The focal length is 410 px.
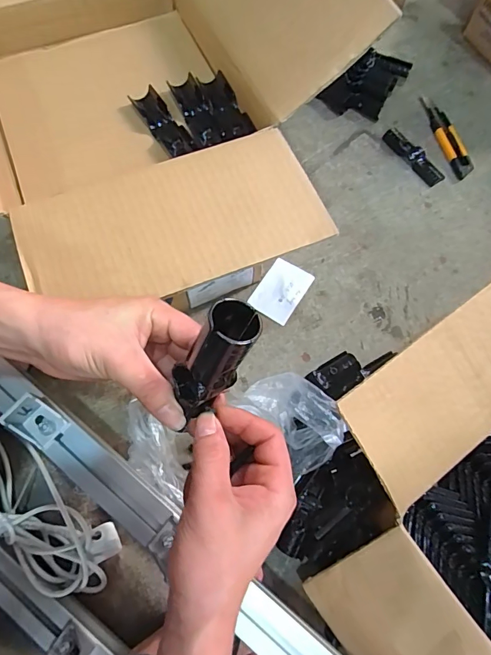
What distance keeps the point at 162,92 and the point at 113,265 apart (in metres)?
0.285

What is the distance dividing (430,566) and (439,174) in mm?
606

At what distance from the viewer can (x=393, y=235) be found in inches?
26.63

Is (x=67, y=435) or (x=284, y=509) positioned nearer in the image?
(x=284, y=509)

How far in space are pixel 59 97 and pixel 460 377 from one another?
0.574 metres

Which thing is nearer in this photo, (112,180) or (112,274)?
(112,274)

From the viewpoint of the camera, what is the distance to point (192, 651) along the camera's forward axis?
0.233 m

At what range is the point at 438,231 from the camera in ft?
2.225

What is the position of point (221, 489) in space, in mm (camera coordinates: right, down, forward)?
(-15, 97, 246)

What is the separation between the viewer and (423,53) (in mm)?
816

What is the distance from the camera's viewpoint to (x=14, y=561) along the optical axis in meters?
0.474

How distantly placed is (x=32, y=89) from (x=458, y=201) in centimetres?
66.0

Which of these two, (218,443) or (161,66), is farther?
(161,66)

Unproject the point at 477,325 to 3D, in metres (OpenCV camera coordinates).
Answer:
(0.241, -0.002, 0.426)

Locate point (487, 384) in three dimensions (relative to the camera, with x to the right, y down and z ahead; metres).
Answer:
(0.251, 0.059, 0.425)

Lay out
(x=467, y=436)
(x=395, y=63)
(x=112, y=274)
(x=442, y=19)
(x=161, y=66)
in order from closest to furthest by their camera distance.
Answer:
(x=112, y=274) → (x=467, y=436) → (x=161, y=66) → (x=395, y=63) → (x=442, y=19)

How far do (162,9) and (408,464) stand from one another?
2.119 ft

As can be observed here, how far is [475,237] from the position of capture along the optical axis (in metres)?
0.675

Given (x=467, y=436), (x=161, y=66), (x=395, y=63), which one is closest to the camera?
(x=467, y=436)

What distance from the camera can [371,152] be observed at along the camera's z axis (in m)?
0.725

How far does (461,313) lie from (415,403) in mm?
106

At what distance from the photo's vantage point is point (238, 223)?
1.175ft

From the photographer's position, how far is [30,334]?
0.888 feet
